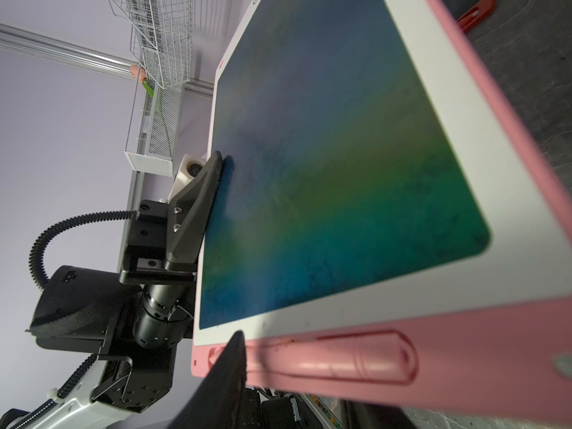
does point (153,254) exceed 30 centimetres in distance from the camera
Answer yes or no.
no
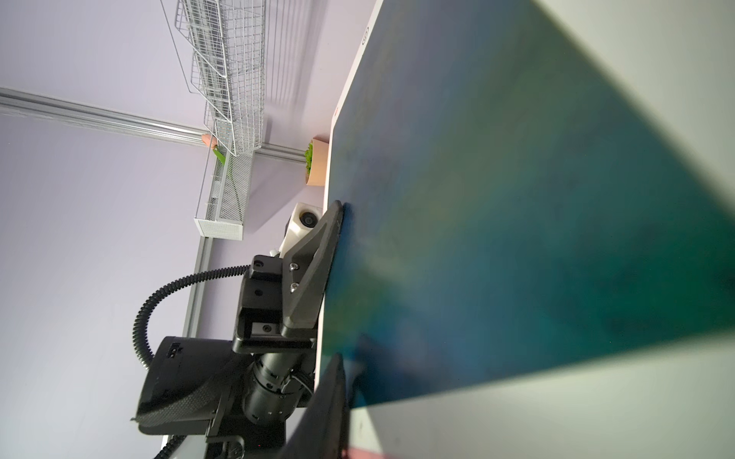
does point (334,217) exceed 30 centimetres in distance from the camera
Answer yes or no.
no
